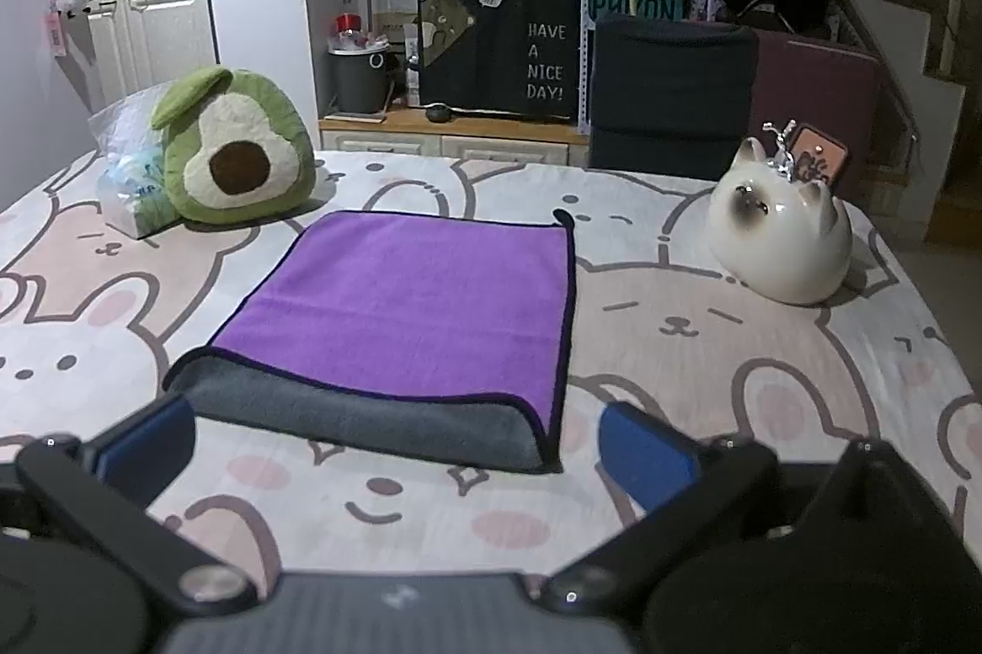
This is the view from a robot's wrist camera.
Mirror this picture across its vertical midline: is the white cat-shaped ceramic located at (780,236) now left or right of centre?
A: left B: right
A
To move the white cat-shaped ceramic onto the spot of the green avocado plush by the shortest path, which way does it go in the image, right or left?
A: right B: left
B
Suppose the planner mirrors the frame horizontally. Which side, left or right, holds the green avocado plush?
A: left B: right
B
